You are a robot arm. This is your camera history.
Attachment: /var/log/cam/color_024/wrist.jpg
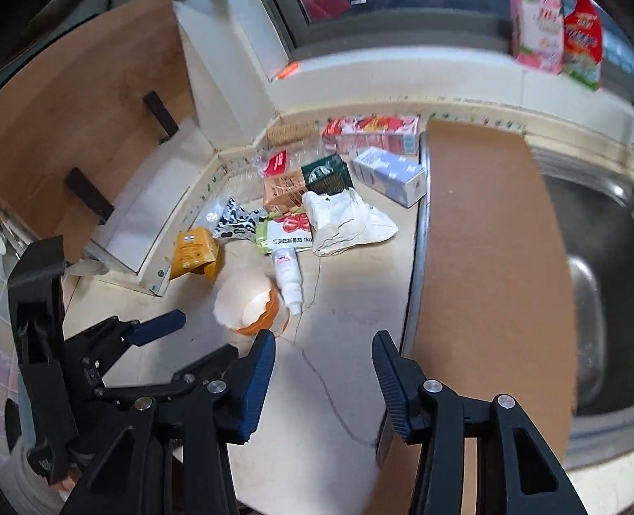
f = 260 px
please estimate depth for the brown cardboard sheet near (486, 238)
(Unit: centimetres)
21.9 centimetres.
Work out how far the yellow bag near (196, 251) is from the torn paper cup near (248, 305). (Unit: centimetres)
9.9 centimetres.
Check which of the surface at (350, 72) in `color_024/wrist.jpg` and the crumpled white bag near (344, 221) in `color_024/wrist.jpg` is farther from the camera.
The surface at (350, 72) in `color_024/wrist.jpg`.
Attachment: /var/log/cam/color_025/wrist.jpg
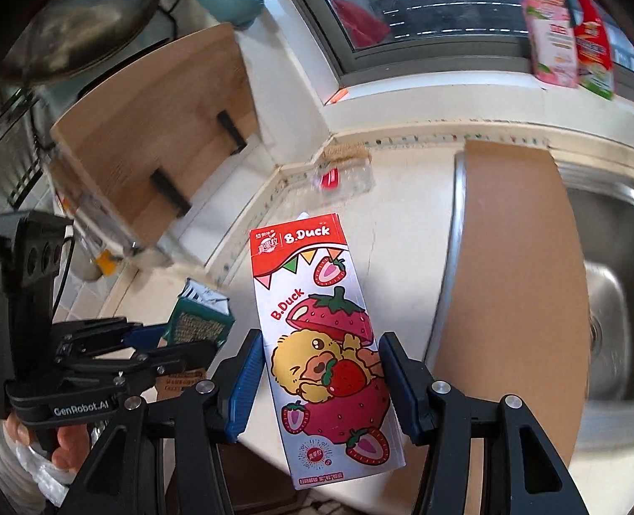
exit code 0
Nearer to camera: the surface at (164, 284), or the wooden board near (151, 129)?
The wooden board near (151, 129).
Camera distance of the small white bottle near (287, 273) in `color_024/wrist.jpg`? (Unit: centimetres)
24.7 centimetres.
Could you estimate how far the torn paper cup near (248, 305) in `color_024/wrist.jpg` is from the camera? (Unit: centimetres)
24.3 centimetres.
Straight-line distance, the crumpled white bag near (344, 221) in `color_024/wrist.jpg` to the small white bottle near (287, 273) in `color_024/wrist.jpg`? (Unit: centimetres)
7.2 centimetres.
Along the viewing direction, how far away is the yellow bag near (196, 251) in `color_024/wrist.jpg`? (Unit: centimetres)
27.9 centimetres.
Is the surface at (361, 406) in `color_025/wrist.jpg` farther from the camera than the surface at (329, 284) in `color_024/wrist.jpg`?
No.
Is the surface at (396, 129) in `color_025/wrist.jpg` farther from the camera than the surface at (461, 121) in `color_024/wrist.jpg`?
Yes.
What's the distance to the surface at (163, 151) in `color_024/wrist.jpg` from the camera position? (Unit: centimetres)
32.9 centimetres.
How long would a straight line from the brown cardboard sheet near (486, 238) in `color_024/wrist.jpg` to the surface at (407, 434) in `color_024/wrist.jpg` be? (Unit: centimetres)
22.5 centimetres.
